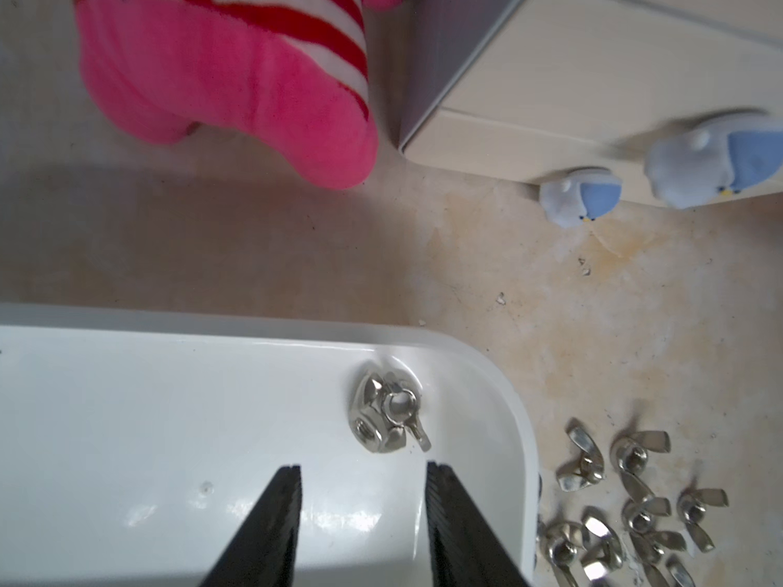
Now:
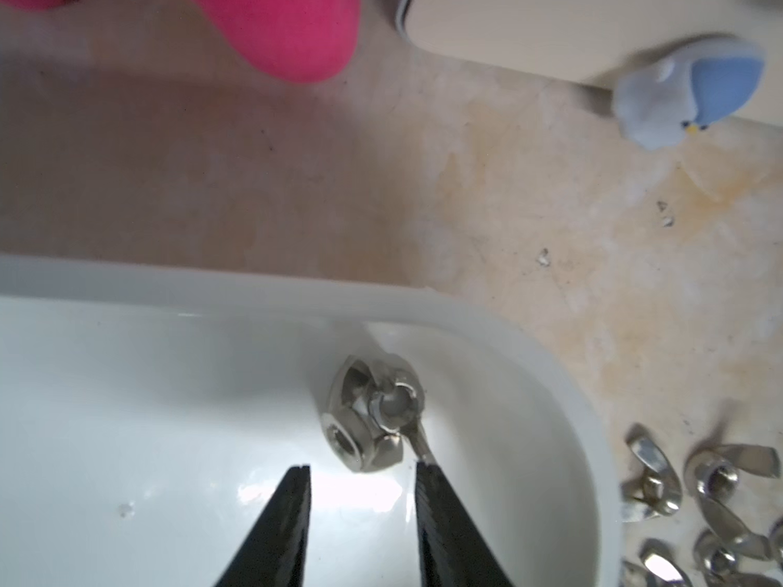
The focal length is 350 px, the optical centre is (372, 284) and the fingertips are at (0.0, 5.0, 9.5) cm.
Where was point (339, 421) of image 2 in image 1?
[363, 415]
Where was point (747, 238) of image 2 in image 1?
[643, 282]
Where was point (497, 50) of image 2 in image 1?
[464, 168]
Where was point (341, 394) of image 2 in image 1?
[363, 398]
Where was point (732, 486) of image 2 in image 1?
[644, 463]
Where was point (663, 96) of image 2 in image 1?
[566, 200]
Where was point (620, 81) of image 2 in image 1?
[543, 185]
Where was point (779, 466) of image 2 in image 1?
[669, 444]
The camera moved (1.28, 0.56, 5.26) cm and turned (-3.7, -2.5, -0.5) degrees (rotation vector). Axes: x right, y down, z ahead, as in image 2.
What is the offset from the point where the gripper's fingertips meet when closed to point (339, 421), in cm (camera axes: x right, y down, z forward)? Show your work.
Match in image 1: (363, 415)
Lens distortion: small
With the camera's turn undone = (363, 415) rotated by (3.7, 2.5, 0.5) degrees = (377, 390)
Parallax in x = 377 - 339 = 38 px
Pixels from centre = 377 - 372 = 5 px
Depth = (focal length × move right - pixels from centre × move ahead) / parallax = (350 × 1.28 - 5 × 5.26) / 38 = (448 - 26.3) / 38 = 421.7 / 38 = 11.1 cm
Right of the camera ≈ -1.0 cm
Down from the camera ≈ 4.1 cm
Offset = (right, down, depth) - fingertips = (-1.0, 4.1, 11.1) - (0.0, 5.0, 9.5) = (-1.0, -0.9, 1.6) cm
Between the fingers? no
